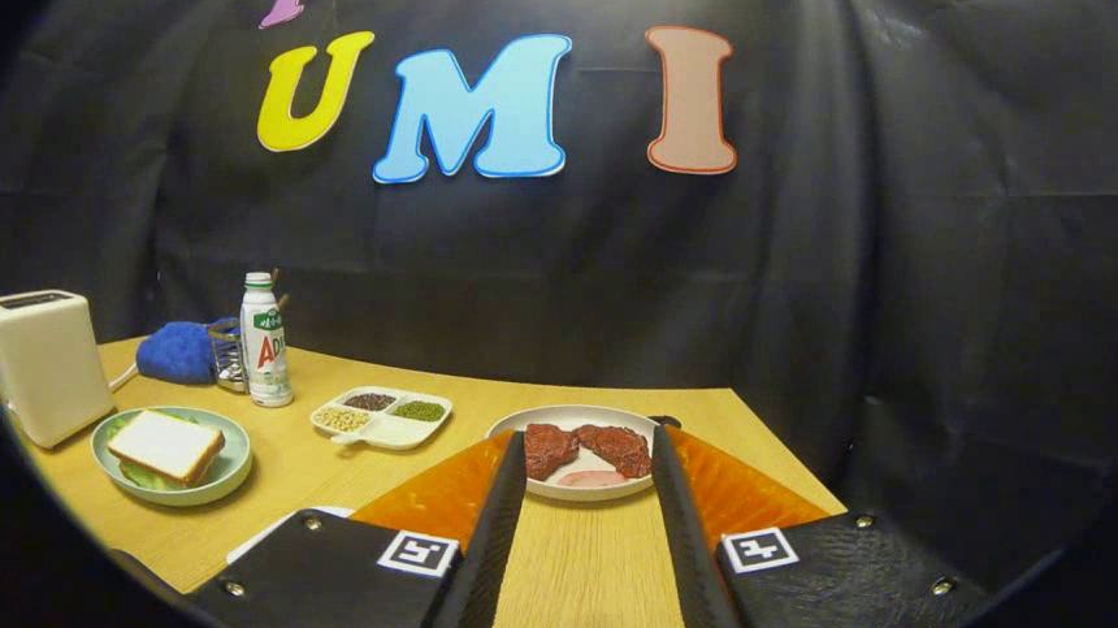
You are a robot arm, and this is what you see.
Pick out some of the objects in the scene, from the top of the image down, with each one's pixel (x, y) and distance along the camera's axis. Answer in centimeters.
1. colorful foam letter: [514, 95], 65.1 cm
2. colorful foam letter: [278, 130], 69.4 cm
3. colorful foam letter: [692, 139], 64.4 cm
4. white bottle: [263, 343], 41.3 cm
5. white plate: [564, 418], 48.0 cm
6. white plate: [390, 432], 40.5 cm
7. red meat slice: [547, 447], 39.0 cm
8. red meat slice: [625, 450], 39.0 cm

